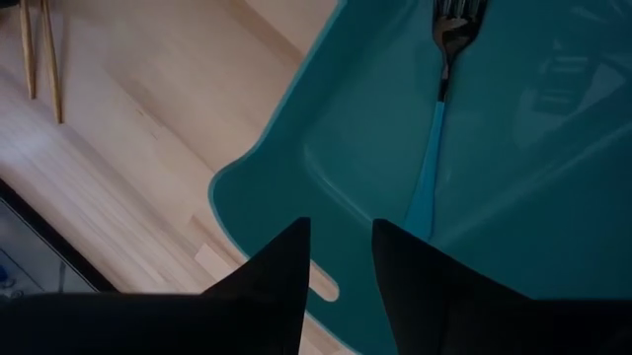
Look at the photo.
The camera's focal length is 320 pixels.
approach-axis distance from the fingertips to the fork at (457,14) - 71 mm.
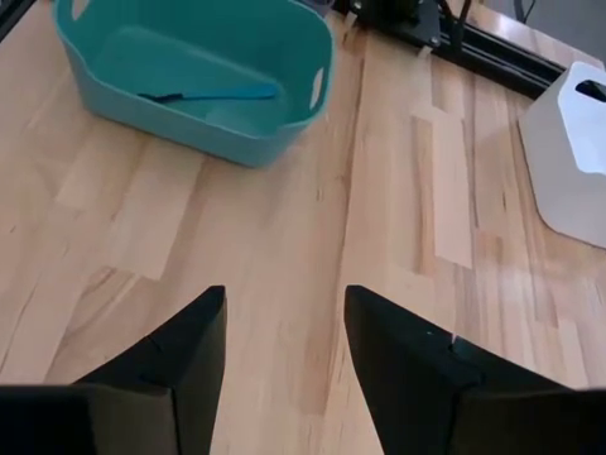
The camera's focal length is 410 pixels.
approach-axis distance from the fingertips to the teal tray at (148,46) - 333 mm.
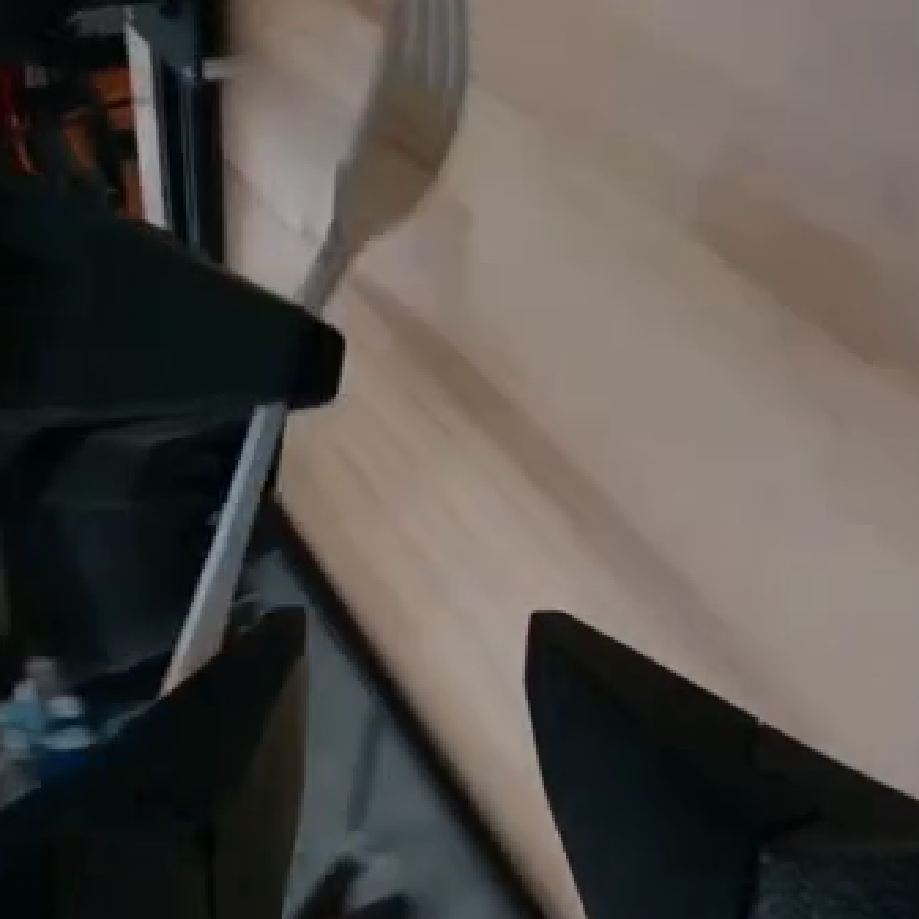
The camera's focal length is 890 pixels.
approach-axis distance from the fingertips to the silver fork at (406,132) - 334 mm.
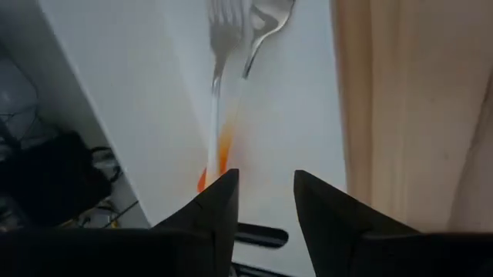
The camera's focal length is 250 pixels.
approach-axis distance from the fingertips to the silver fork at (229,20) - 94 mm.
